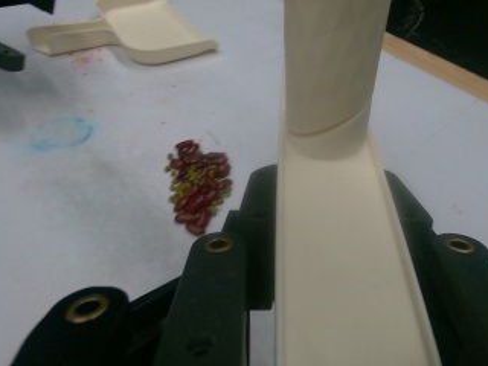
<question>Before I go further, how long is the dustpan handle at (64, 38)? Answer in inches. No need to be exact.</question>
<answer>Roughly 3in.</answer>
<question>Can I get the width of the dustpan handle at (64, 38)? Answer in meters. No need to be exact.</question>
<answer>It measures about 0.03m.</answer>
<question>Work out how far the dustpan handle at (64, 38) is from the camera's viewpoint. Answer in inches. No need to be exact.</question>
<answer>Depth: 15in.</answer>
